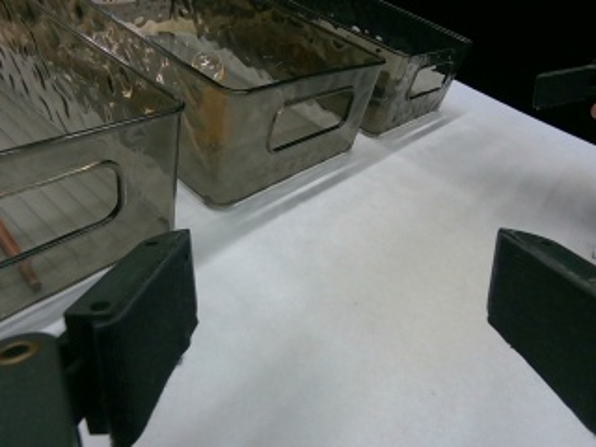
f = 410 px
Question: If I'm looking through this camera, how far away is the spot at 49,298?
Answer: Maybe 17.7 centimeters.

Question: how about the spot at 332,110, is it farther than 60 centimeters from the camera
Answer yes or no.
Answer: No.

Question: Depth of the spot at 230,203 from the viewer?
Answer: About 24.9 centimeters from the camera.

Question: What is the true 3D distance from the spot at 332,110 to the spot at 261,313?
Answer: That's roughly 19.9 centimeters.

